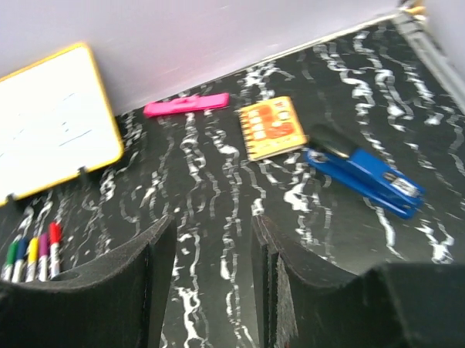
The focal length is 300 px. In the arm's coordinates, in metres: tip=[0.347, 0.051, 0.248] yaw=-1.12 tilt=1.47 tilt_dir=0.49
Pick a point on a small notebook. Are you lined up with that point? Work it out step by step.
Small notebook: pixel (272, 130)
Where the gripper would land if lowered vertically: (289, 309)
Gap right in the image ≈ 0.009 m (as if seen from straight overhead; perspective puts the point's pixel left of the landing spot)
Gap up in the image ≈ 0.250 m
Image right, in the arm's axes = (cos(yaw), sin(yaw)) = (cos(-1.12), sin(-1.12)) = (0.436, -0.900)
Image up, in the arm's axes = (-sin(yaw), cos(yaw)) = (0.900, 0.436)
Move = gap right · image right + gap up · image up = 0.009 · (0.436, -0.900) + 0.250 · (0.900, 0.436) = (0.229, 0.101) m
New position = tip + move = (0.347, 0.051) + (0.229, 0.101) = (0.576, 0.152) m
Distance to move = √(0.229² + 0.101²) = 0.250 m
Lined up (within 0.02 m)? 0.250 ≥ 0.02, so no
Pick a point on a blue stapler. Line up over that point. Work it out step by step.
Blue stapler: pixel (334, 155)
Where the gripper would land if lowered vertically: (289, 309)
Gap right in the image ≈ 0.081 m
Gap up in the image ≈ 0.158 m
Image right, in the arm's axes = (cos(yaw), sin(yaw)) = (cos(-1.12), sin(-1.12)) = (0.436, -0.900)
Image up, in the arm's axes = (-sin(yaw), cos(yaw)) = (0.900, 0.436)
Move = gap right · image right + gap up · image up = 0.081 · (0.436, -0.900) + 0.158 · (0.900, 0.436) = (0.178, -0.004) m
New position = tip + move = (0.347, 0.051) + (0.178, -0.004) = (0.525, 0.047) m
Distance to move = √(0.178² + (-0.004)²) = 0.178 m
Already lined up (within 0.02 m)? 0.178 ≥ 0.02, so no
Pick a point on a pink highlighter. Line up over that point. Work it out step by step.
Pink highlighter: pixel (192, 103)
Where the gripper would land if lowered vertically: (289, 309)
Gap right in the image ≈ -0.126 m
Gap up in the image ≈ 0.355 m
Image right, in the arm's axes = (cos(yaw), sin(yaw)) = (cos(-1.12), sin(-1.12)) = (0.436, -0.900)
Image up, in the arm's axes = (-sin(yaw), cos(yaw)) = (0.900, 0.436)
Move = gap right · image right + gap up · image up = -0.126 · (0.436, -0.900) + 0.355 · (0.900, 0.436) = (0.265, 0.268) m
New position = tip + move = (0.347, 0.051) + (0.265, 0.268) = (0.612, 0.319) m
Distance to move = √(0.265² + 0.268²) = 0.377 m
Already lined up (within 0.02 m)? 0.377 ≥ 0.02, so no
